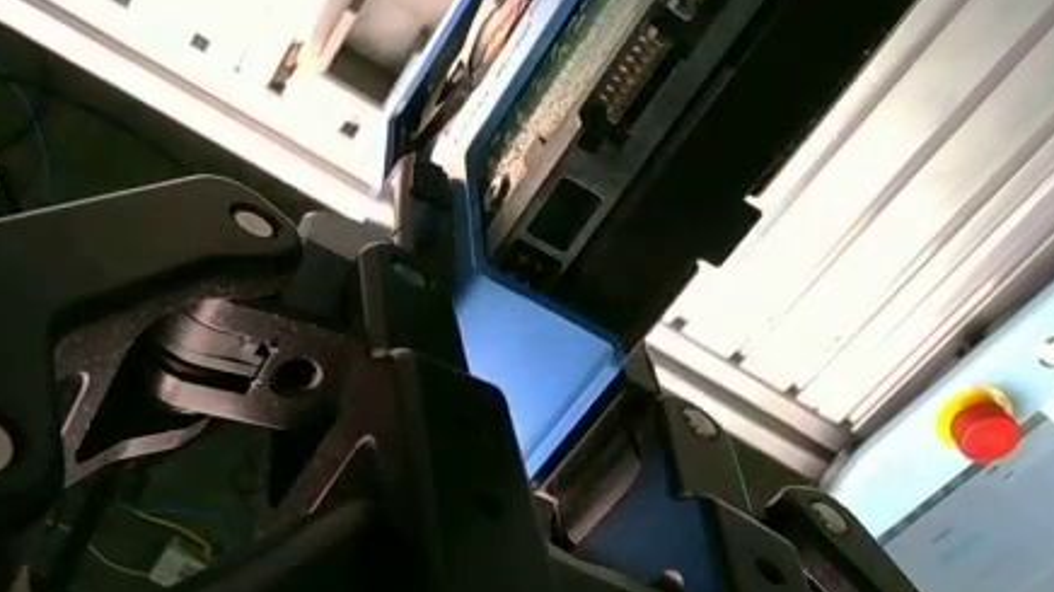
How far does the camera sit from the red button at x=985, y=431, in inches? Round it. 18
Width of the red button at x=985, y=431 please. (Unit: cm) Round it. 3
